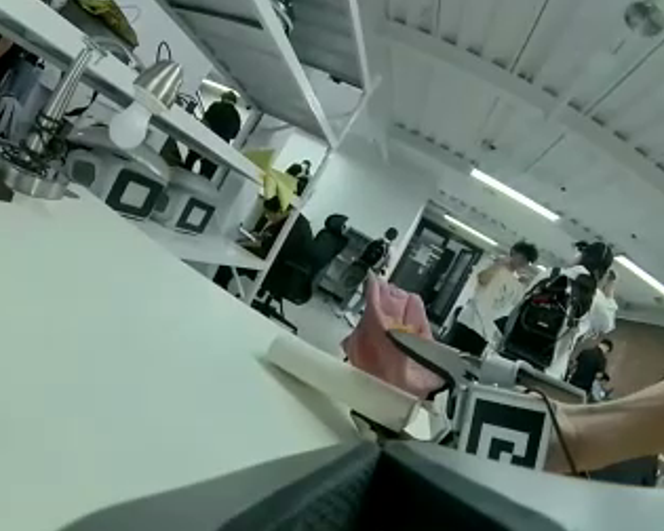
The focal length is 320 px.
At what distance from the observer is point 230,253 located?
5.063 ft

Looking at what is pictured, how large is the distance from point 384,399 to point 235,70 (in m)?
1.690

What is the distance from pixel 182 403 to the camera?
206 millimetres

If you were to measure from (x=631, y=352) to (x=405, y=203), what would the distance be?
450.8 cm

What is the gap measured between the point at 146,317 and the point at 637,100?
2884 mm

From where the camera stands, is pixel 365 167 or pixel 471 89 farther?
pixel 365 167

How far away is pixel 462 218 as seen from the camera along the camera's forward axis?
454.3 cm

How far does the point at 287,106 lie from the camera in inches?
63.10

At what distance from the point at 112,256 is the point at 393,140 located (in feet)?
15.072

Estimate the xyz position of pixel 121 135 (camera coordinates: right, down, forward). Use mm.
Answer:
(-273, -165, 365)

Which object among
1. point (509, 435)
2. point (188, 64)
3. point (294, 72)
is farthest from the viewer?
point (188, 64)

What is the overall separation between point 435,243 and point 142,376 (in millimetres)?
4814

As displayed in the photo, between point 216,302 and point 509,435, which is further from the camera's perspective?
point 216,302

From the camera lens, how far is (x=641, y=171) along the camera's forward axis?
6.140ft

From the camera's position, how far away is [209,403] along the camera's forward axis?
0.726 ft

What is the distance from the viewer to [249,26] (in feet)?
3.108

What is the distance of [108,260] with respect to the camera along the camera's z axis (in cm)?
35.7

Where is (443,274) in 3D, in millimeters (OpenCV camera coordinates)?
(1697, 140, 4646)

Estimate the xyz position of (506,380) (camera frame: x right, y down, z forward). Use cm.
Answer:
(13.6, 9.1, 21.7)

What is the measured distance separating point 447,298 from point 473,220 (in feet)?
4.150

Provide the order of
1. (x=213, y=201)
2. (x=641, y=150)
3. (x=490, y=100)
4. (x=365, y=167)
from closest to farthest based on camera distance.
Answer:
(x=213, y=201) < (x=641, y=150) < (x=490, y=100) < (x=365, y=167)

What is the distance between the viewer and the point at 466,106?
2.996 metres

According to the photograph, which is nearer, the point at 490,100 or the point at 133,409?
the point at 133,409
